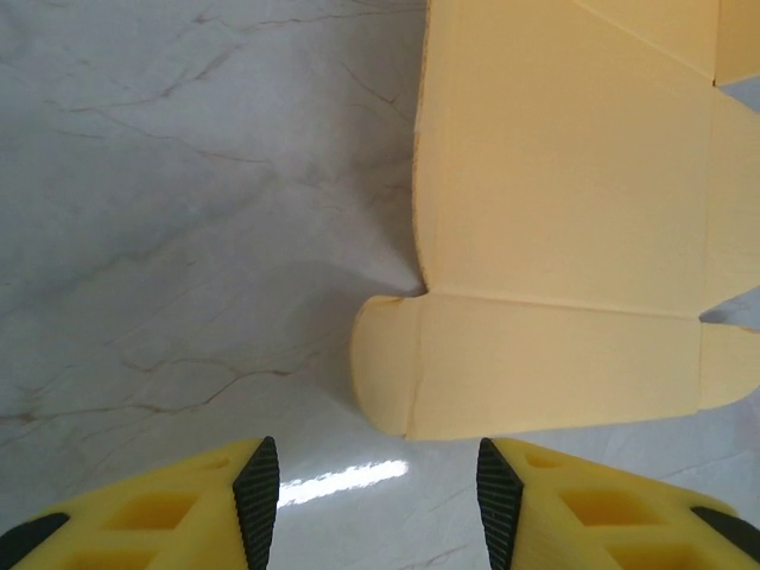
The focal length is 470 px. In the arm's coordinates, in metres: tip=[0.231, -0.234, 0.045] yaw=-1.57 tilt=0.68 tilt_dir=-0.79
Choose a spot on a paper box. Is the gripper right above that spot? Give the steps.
Paper box: at (536, 368)
Spot straight below the gripper: (320, 427)
Offset right in the image ≈ 0.074 m
Offset up in the image ≈ 0.009 m
Image right, in the arm's axes = (cos(yaw), sin(yaw)) = (cos(-1.57), sin(-1.57)) = (0.001, -1.000)
Image up, in the arm's axes = (-sin(yaw), cos(yaw)) = (1.000, 0.001)
Move = offset right × image right + offset up × image up = 0.074 × (0.001, -1.000) + 0.009 × (1.000, 0.001) = (0.009, -0.074) m
New position = tip + move = (0.231, -0.234) + (0.009, -0.074) = (0.240, -0.308) m
Distance to move = √(0.009² + (-0.074)²) = 0.075 m
Lined up (within 0.02 m)? 0.075 ≥ 0.02, so no
